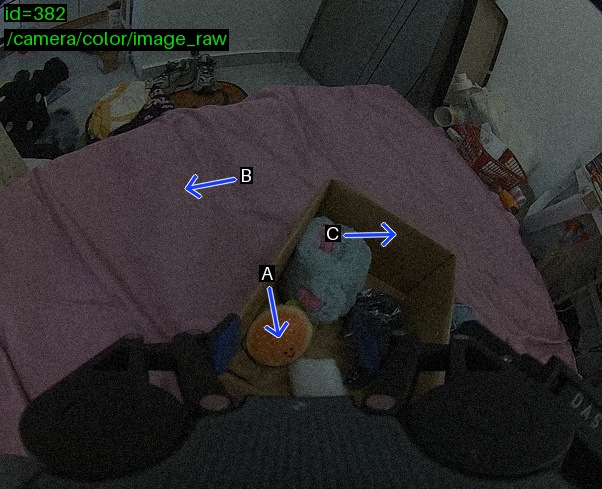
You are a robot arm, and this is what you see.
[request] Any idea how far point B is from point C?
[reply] 9.1 inches
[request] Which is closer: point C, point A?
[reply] Point A
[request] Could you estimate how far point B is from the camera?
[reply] 12.1 inches
